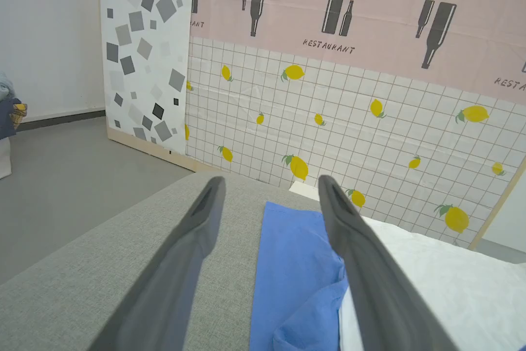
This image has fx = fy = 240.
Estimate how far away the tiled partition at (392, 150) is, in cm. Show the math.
Real size: about 125.0 cm
Edges: (186, 99), (510, 180)
Size in the image = sqrt((510 - 186)^2 + (180 - 99)^2) = 334 px
Depth = focal length * real size / size in the image = 240 * 125.0 / 334 = 89.8 cm
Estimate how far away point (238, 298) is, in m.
0.250
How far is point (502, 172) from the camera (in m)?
0.729
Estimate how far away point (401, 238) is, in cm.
39.9
